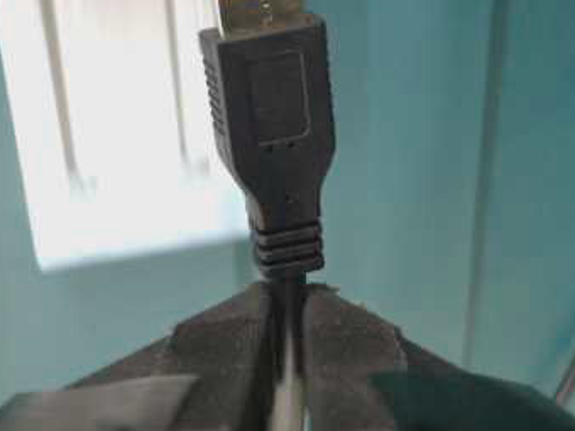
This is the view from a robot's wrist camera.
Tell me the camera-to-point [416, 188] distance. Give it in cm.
35.4 cm

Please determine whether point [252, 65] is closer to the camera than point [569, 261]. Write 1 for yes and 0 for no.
1

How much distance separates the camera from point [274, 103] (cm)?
15.8 cm

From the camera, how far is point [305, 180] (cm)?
16.0 cm

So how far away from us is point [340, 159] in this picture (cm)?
34.1 cm

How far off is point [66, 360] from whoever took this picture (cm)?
34.2 cm

